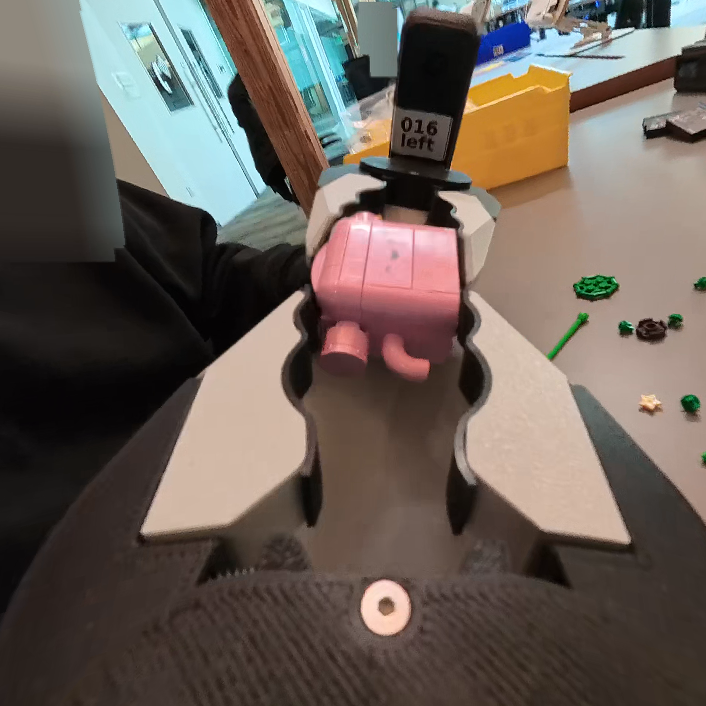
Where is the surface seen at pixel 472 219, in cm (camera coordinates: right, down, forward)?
(5.8, -6.5, 18.6)

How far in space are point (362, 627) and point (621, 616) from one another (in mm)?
34

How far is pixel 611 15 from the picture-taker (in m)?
3.458

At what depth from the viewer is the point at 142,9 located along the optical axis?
3.921m

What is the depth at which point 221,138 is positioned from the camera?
468.3 centimetres

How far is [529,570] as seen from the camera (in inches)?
2.64

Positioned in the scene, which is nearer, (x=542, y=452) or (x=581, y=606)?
(x=581, y=606)

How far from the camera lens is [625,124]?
511 millimetres

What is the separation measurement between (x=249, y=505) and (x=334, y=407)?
0.761ft

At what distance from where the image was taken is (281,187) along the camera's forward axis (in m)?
2.355

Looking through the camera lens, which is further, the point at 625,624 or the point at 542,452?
the point at 542,452

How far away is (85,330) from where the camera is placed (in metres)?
0.272

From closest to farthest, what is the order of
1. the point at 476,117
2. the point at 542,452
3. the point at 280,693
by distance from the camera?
the point at 280,693
the point at 542,452
the point at 476,117

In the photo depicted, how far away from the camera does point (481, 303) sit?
0.120 m

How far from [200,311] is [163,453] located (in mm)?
334

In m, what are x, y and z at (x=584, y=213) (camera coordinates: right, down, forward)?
(0.230, -0.139, 0.372)

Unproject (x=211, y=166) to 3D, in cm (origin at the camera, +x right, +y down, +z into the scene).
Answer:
(-150.2, -205.7, 444.0)

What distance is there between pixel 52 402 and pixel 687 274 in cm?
40.4

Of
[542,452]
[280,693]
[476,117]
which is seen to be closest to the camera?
[280,693]

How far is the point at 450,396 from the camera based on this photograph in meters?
0.259

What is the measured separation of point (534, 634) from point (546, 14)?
4.484 ft

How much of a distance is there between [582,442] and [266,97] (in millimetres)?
2041
